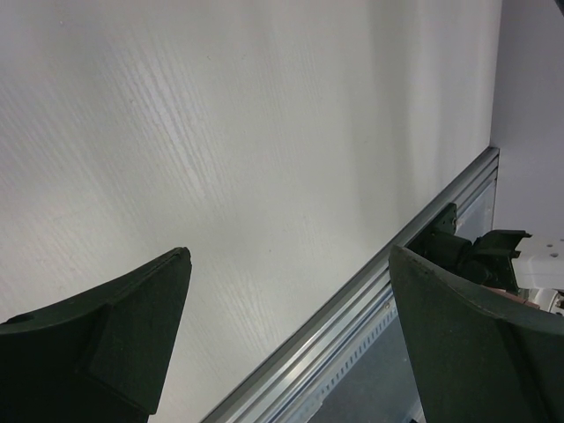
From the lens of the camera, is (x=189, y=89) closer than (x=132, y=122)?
No

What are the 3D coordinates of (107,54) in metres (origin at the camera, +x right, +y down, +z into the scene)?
(-0.109, -0.097, 0.209)

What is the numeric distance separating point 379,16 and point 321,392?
1.598ft

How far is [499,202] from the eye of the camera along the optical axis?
0.798 metres

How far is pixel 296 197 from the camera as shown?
354 mm

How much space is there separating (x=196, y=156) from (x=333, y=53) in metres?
0.175

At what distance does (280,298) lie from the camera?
0.380m

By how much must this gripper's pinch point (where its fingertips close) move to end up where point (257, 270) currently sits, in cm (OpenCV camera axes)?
(-3.0, 3.9, 19.5)

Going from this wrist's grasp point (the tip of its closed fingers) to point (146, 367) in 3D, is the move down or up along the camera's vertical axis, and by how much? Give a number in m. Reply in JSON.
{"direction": "down", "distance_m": 0.029}

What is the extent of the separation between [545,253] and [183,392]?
46.5cm

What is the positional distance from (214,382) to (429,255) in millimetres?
388

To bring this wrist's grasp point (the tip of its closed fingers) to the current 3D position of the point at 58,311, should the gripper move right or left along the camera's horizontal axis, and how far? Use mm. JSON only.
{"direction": "left", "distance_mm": 54}

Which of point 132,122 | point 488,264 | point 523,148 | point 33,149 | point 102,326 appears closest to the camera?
point 102,326

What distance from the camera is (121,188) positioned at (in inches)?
9.26

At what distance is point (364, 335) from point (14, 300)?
45.4cm

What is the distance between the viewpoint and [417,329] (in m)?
0.115

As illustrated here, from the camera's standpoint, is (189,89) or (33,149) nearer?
(33,149)

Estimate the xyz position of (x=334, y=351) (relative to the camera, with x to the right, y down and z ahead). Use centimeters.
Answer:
(6.8, 19.7, 48.6)

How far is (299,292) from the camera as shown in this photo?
39.9cm

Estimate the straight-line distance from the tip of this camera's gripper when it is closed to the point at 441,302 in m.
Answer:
0.069

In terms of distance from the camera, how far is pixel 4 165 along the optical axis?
19.0 cm

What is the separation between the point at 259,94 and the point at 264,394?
0.335 metres

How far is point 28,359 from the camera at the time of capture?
0.059 metres

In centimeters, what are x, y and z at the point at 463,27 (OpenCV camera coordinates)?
(26.0, -27.0, 49.8)

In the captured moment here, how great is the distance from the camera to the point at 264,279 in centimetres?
35.5

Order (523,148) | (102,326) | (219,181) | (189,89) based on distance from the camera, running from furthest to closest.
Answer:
(523,148) → (219,181) → (189,89) → (102,326)

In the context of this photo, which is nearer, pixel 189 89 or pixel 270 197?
pixel 189 89
